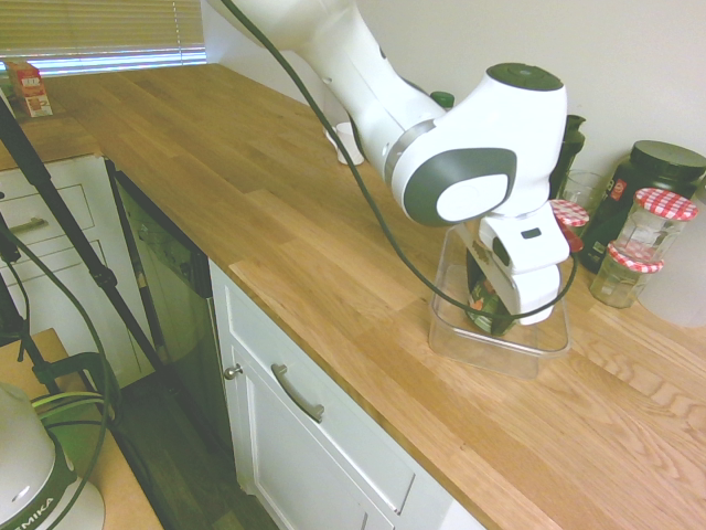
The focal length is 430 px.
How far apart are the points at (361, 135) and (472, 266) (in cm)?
26.3
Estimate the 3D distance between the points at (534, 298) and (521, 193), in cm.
11.3
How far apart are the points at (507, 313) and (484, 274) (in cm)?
8.6
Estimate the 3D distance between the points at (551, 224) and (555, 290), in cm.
7.0
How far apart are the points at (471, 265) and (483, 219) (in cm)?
16.4
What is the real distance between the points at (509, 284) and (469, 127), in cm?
19.8
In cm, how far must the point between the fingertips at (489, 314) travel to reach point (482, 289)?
3.7
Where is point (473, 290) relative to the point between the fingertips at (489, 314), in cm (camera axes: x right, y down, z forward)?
-2.0, -3.3, 0.9
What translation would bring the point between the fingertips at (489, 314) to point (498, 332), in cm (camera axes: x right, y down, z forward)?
0.0, 2.1, -3.8
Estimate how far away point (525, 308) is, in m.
0.467
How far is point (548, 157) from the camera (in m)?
0.406
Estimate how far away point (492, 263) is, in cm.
52.6
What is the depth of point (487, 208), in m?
0.405
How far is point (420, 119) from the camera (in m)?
0.413
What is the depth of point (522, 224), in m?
0.455
